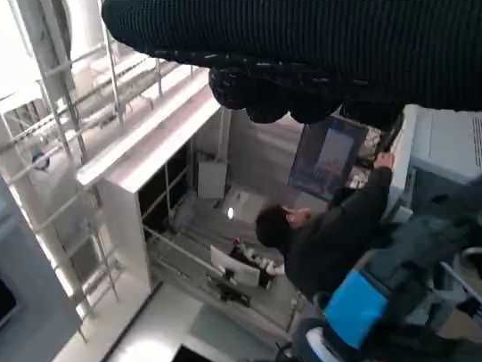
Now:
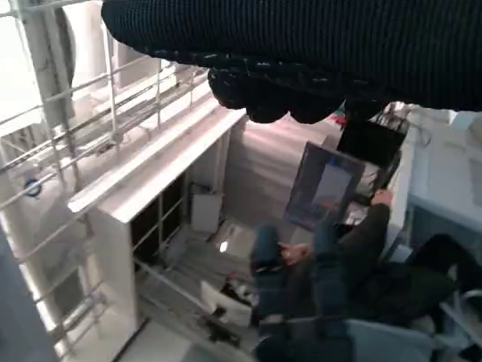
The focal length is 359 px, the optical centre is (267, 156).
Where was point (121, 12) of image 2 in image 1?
on the gripper
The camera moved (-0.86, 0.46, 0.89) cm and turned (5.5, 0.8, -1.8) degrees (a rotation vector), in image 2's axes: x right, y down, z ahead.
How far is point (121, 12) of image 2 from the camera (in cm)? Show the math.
Same point in image 1: it moves with the camera, so can't triangulate
Estimated depth: about 7.5 cm
